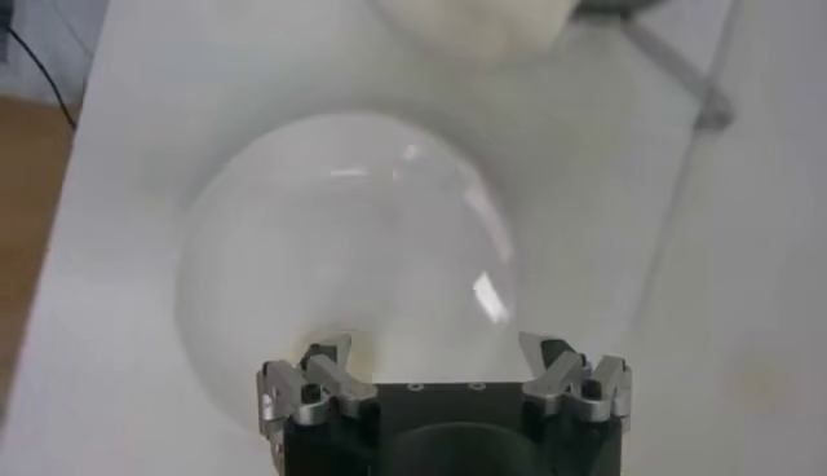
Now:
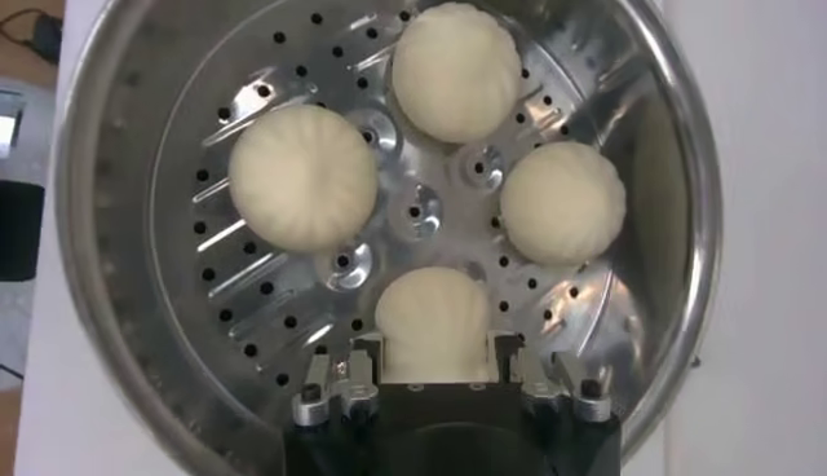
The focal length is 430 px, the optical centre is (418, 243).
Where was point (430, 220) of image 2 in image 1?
out of view
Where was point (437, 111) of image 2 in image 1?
out of view
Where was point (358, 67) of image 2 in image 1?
out of view
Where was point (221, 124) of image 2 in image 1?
out of view
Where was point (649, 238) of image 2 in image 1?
out of view
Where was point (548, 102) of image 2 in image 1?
out of view
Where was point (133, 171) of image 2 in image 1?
out of view
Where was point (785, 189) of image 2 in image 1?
out of view
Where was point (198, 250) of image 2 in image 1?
out of view
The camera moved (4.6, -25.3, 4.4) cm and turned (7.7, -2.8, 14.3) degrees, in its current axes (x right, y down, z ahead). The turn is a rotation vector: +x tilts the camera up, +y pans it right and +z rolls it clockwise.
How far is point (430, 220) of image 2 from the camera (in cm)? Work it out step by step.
In image 1: out of view, so can't triangulate
Depth by eye ~ 25.0 cm
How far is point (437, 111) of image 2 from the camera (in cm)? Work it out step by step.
In image 1: out of view, so can't triangulate
Depth by eye ~ 22.8 cm
